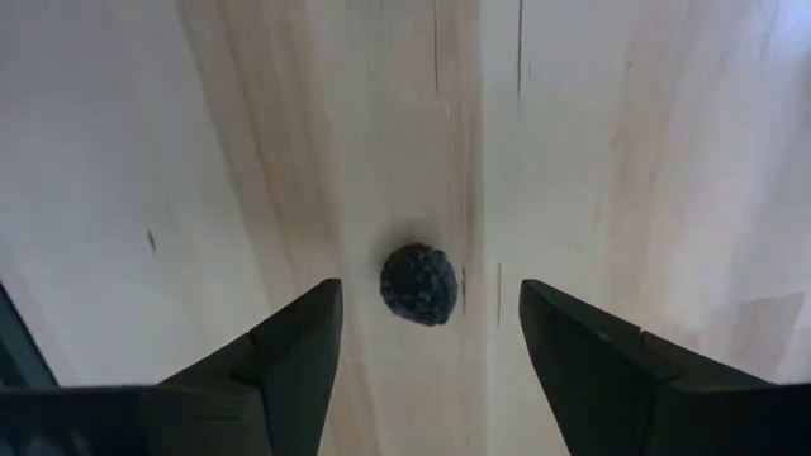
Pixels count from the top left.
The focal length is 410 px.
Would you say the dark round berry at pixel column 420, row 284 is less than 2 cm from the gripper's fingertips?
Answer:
Yes
